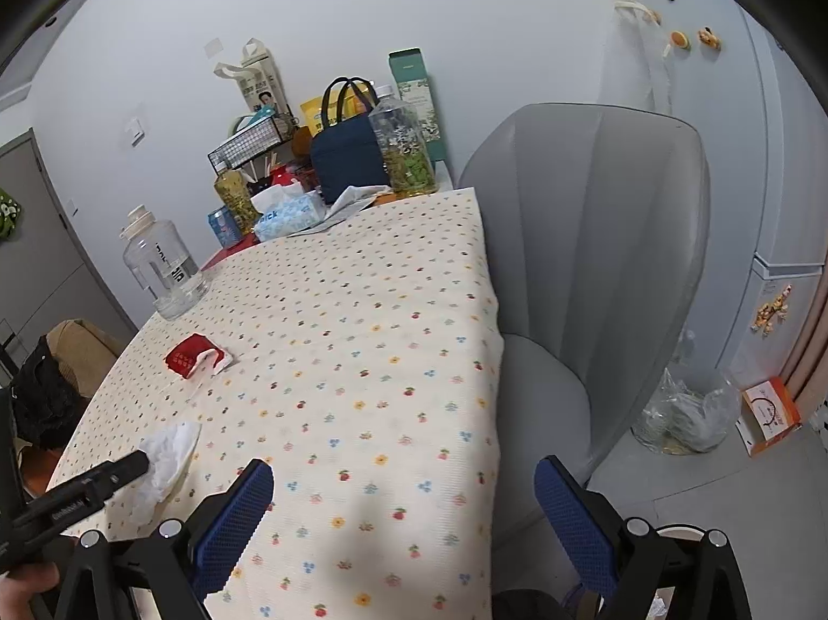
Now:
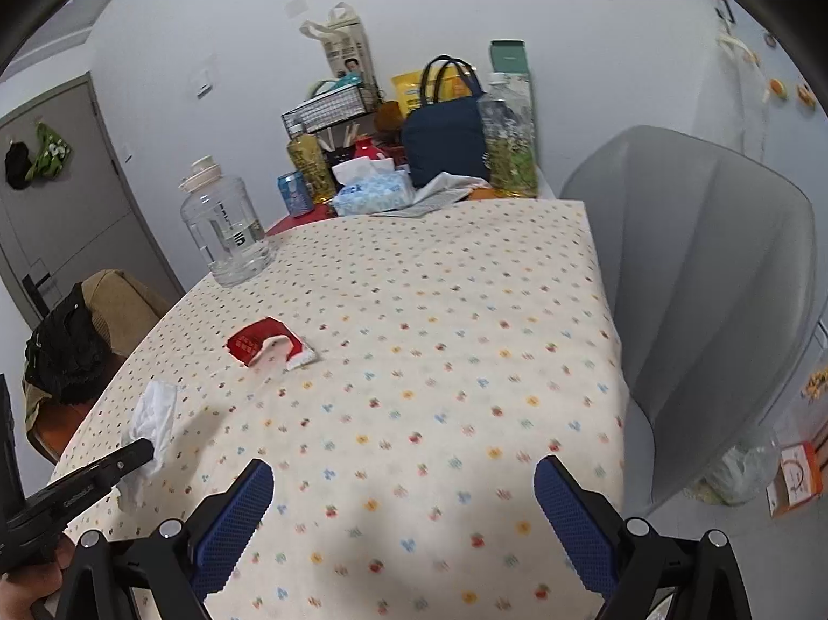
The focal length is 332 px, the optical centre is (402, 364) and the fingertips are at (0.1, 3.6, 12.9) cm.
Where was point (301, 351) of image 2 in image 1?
[223, 357]
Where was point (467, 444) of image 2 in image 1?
[340, 405]
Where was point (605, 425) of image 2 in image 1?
[460, 369]
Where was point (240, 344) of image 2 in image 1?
[177, 360]
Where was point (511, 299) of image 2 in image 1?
[389, 284]
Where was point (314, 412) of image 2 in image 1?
[232, 401]
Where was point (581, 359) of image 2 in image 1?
[442, 319]
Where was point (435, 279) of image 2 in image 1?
[330, 281]
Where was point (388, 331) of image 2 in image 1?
[289, 329]
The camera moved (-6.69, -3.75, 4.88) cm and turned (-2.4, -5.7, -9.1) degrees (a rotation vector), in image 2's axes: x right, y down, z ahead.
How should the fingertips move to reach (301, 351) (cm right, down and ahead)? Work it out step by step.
Match in image 1: (223, 357)
Lens distortion: too large to triangulate
Depth ≈ 30.0 cm
Right of the camera ≈ -9.4 cm
Down from the camera ≈ -1.3 cm
Offset = (right, down, depth) − fingertips = (-9.4, -1.3, 30.0) − (0.1, 3.6, 12.9) = (-9.5, -4.9, 17.1) cm
If I closed now, would that point be between the fingertips? no
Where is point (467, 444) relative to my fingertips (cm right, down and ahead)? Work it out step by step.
Match in image 1: (340, 405)
Lens distortion: small
Without the rotation = (340, 405) rotated by (2.4, 5.7, 9.1) degrees = (369, 383)
Parallax in x = 369 − 467 = -98 px
Pixels from centre = 369 − 402 = -33 px
Depth = (focal length × move right − pixels from centre × move ahead) ÷ parallax = (332 × (-6.69) − (-33) × 4.88) ÷ (-98) = (-2221.08 − (-161.04)) ÷ (-98) = -2060.04 ÷ (-98) = 21.0 cm
Right of the camera ≈ 4.3 cm
Down from the camera ≈ 5.3 cm
Offset = (right, down, depth) − fingertips = (4.3, 5.3, 21.0) − (0.1, 3.6, 12.9) = (4.2, 1.7, 8.1) cm
If I closed now, would that point be between the fingertips? no
